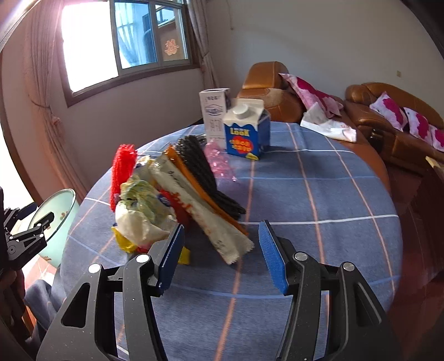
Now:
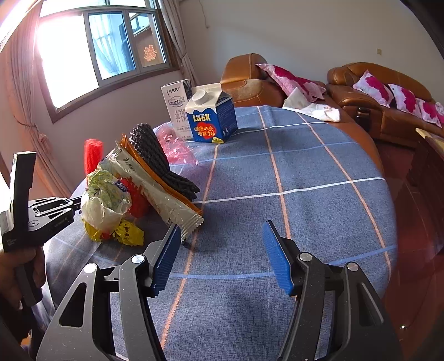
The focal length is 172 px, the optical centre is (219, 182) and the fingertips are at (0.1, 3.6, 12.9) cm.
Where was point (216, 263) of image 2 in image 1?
[262, 284]
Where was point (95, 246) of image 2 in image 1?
[124, 257]
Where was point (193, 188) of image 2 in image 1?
[242, 211]
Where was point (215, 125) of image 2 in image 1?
[253, 141]
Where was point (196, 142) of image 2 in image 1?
[228, 154]
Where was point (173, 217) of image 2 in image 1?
[225, 241]
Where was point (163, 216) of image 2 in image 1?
[212, 237]
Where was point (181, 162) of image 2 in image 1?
[219, 176]
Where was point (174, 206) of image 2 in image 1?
[226, 229]
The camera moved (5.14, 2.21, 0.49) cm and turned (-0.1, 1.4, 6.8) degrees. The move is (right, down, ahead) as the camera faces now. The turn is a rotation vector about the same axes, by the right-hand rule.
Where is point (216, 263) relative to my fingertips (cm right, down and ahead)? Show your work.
Match in image 1: (262, 284)
Lens distortion: too large to triangulate
Depth ≈ 13.2 cm
Right of the camera ≈ -0.3 cm
Down from the camera ≈ 6.8 cm
From the fingertips = (right, down, depth) - fingertips = (-0.3, 6.8, 13.2) - (0.1, 3.6, 12.9) = (-0.4, 3.2, 0.3) cm
Between the fingers? no
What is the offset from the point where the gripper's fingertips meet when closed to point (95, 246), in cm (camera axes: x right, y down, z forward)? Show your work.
Match in image 1: (124, 257)
Lens distortion: too large to triangulate
Depth ≈ 16.5 cm
Right of the camera ≈ -15.9 cm
Down from the camera ≈ 8.2 cm
From the fingertips = (right, down, depth) - fingertips = (-15.9, 8.2, 16.5) - (0.1, 3.6, 12.9) = (-16.0, 4.6, 3.6) cm
Between the fingers? no
